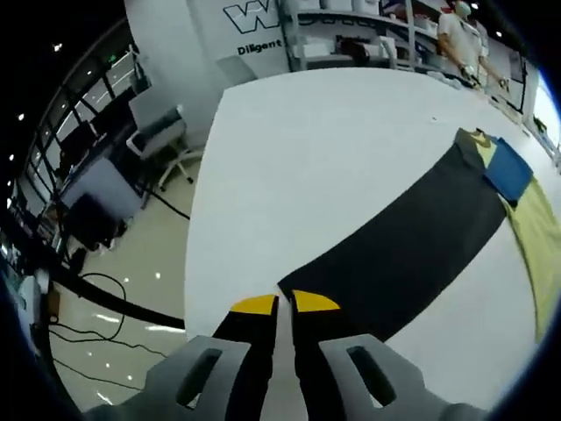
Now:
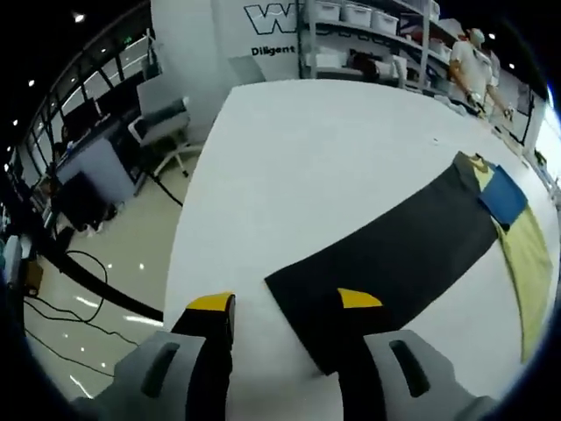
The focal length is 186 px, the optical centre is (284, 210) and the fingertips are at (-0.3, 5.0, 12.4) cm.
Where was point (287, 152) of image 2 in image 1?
[286, 150]
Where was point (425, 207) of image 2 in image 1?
[431, 192]
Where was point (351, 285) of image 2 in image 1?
[364, 280]
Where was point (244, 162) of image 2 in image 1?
[246, 166]
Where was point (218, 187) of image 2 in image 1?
[223, 195]
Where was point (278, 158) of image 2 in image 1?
[278, 158]
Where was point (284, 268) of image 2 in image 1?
[296, 270]
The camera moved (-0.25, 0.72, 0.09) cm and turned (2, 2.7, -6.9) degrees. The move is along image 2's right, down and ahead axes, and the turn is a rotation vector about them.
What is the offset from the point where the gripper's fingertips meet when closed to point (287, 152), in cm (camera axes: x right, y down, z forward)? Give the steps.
Match in image 1: (286, 150)
Lens distortion: small
Without the rotation = (286, 150) rotated by (-2, -2.7, 6.9) degrees = (284, 157)
Parallax in y = 157 − 152 = 5 px, too small to triangulate
Estimated depth ≈ 25.8 cm
Right of the camera ≈ 0.4 cm
Down from the camera ≈ -8.3 cm
From the fingertips = (right, down, depth) − fingertips = (0.4, -8.3, 25.8) − (-0.3, 5.0, 12.4) = (0.7, -13.3, 13.4) cm
Between the fingers? no
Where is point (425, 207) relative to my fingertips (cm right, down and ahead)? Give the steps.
Match in image 1: (431, 192)
Lens distortion: too large to triangulate
Estimated depth ≈ 17.5 cm
Right of the camera ≈ 16.9 cm
Down from the camera ≈ -0.3 cm
From the fingertips = (right, down, depth) − fingertips = (16.9, -0.3, 17.5) − (-0.3, 5.0, 12.4) = (17.2, -5.3, 5.1) cm
Between the fingers? no
